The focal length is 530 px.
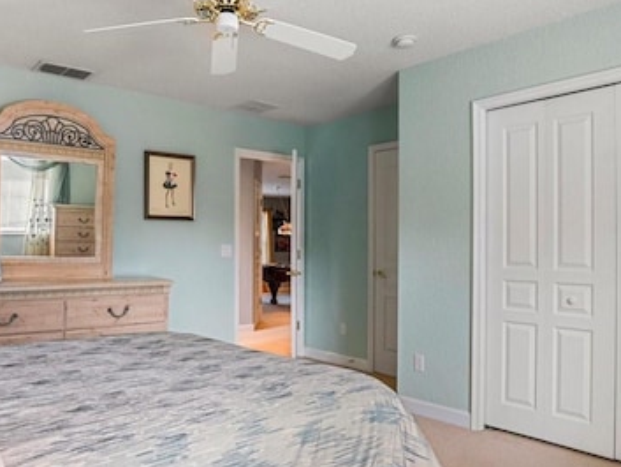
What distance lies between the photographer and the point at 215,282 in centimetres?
483

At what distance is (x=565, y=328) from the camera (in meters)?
3.13

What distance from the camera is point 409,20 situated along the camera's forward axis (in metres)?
2.96

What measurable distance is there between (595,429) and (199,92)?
141 inches

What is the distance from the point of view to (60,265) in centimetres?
379

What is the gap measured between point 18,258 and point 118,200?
0.89 metres

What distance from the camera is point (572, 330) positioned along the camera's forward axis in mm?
3105

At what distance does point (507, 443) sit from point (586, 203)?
1458 millimetres

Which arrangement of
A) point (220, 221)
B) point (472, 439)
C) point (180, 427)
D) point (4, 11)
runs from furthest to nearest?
point (220, 221)
point (472, 439)
point (4, 11)
point (180, 427)

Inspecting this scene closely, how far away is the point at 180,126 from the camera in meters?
4.60

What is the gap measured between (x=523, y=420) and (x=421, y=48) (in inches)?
93.3

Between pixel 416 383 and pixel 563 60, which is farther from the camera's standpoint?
pixel 416 383

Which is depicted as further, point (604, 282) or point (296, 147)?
point (296, 147)

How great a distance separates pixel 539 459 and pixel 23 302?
3.15 m

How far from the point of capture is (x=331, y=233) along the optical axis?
215 inches

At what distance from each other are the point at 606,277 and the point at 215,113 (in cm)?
337

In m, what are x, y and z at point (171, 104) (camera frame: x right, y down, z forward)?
(-1.21, -1.11, 4.53)

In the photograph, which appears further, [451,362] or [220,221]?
[220,221]

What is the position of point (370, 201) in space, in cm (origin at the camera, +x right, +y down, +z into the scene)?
(55, -30, 504)

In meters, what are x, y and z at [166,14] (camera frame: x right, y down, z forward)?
(-0.78, -1.17, 2.81)

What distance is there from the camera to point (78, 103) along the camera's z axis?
4.00 metres

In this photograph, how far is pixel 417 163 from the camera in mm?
3737

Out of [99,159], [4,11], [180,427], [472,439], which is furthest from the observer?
[99,159]
